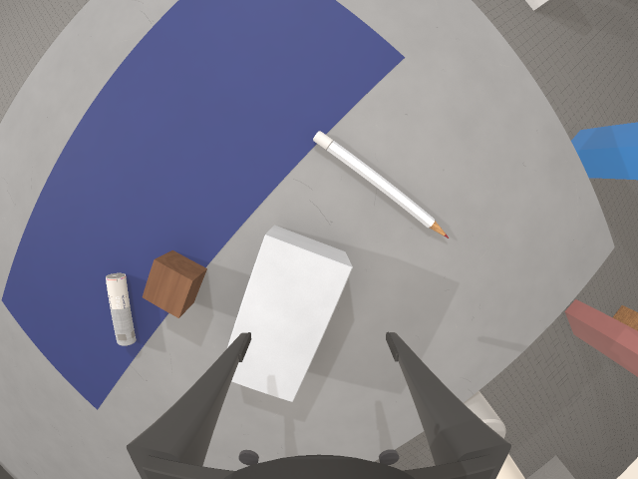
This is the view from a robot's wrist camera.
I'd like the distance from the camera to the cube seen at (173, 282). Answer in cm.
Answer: 23.3 cm
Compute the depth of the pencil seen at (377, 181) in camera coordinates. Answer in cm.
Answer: 25.1 cm
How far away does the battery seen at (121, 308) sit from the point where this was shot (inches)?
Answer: 10.1 in
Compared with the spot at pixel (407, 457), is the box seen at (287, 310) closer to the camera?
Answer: yes
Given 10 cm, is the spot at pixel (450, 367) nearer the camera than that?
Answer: no
